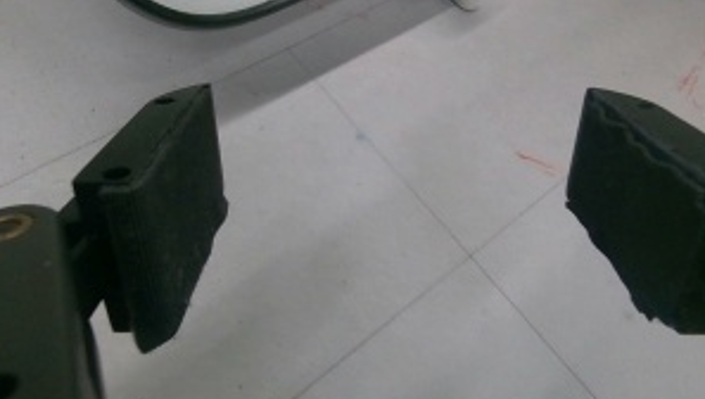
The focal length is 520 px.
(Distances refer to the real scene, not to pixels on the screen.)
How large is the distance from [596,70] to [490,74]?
43mm

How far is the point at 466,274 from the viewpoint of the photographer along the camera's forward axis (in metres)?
0.145

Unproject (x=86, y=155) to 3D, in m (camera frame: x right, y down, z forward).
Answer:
(-0.076, -0.013, 0.149)

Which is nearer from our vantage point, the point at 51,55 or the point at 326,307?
the point at 326,307

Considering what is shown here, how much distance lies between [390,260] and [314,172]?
35 mm

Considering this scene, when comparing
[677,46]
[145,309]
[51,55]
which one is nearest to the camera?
[145,309]

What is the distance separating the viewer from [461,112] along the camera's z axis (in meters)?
0.171

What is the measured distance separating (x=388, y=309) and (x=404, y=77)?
81 millimetres

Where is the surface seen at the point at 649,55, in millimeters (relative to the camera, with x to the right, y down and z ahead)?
(116, -56, 193)

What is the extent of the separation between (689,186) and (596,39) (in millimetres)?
144

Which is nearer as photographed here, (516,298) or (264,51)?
(516,298)

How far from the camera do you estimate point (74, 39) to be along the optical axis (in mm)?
168

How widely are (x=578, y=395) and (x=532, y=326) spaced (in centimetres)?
1.9

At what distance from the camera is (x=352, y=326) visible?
0.135 metres

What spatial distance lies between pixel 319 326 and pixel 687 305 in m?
0.083

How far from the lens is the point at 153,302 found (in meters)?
0.080

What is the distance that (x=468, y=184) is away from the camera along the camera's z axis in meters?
0.158

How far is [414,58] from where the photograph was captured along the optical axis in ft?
0.588

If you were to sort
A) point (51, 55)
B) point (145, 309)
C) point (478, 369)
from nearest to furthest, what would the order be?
1. point (145, 309)
2. point (478, 369)
3. point (51, 55)

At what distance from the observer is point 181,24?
0.438 ft

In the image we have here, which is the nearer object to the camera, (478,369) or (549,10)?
(478,369)

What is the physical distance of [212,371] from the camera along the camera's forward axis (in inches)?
4.97

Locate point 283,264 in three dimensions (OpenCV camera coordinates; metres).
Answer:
(-0.018, 0.017, 0.140)
